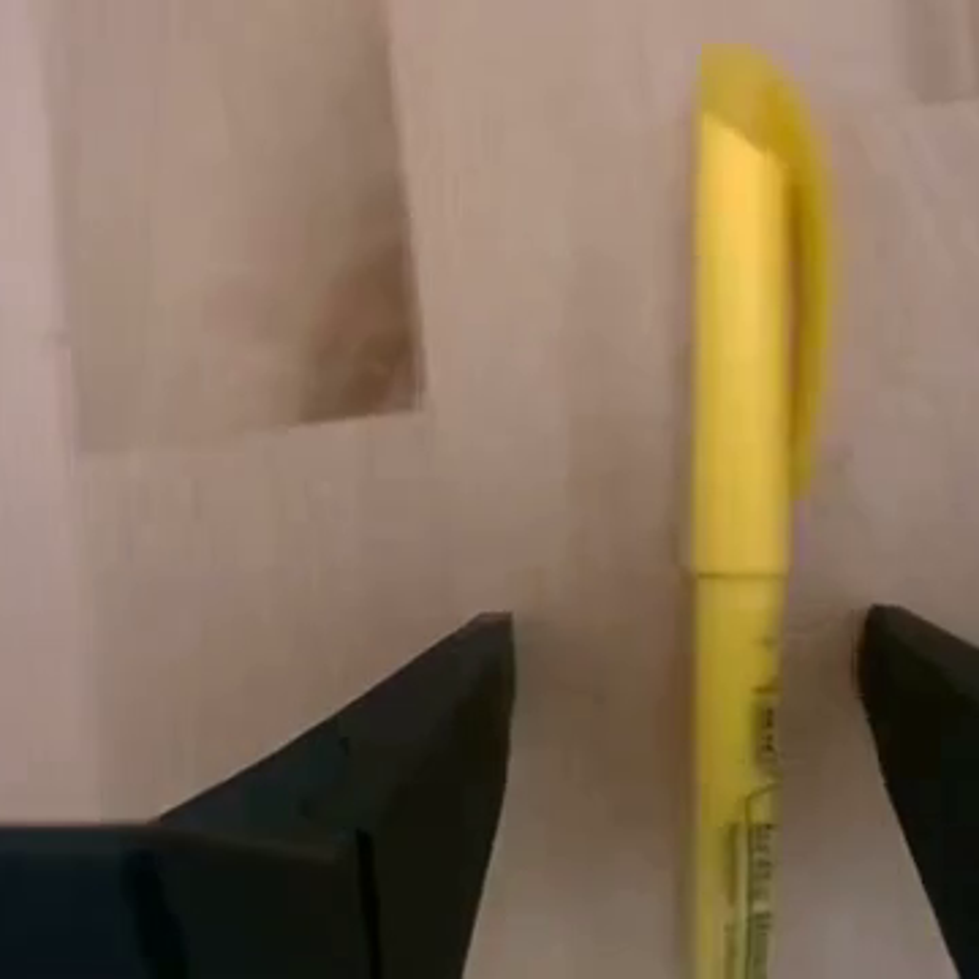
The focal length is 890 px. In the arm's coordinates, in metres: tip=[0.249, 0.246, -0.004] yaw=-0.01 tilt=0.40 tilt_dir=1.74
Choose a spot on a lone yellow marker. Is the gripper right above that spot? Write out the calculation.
Lone yellow marker: at (743, 490)
Where the gripper would land: (681, 642)
Offset right in the picture ≈ 0.008 m
Offset up in the picture ≈ 0.018 m
Picture right, in the arm's axes = (cos(yaw), sin(yaw)) = (cos(-0.01), sin(-0.01)) = (1.000, -0.010)
Picture up, in the arm's axes = (-sin(yaw), cos(yaw)) = (0.010, 1.000)
Move = offset right * picture right + offset up * picture up = 0.008 * (1.000, -0.010) + 0.018 * (0.010, 1.000) = (0.008, 0.018) m
Goal = tip + move = (0.249, 0.246) + (0.008, 0.018) = (0.257, 0.264) m
Distance to move = sqrt(0.008^2 + 0.018^2) = 0.01970 m
Lined up (within 0.02 m)? 0.01970 < 0.02, so yes
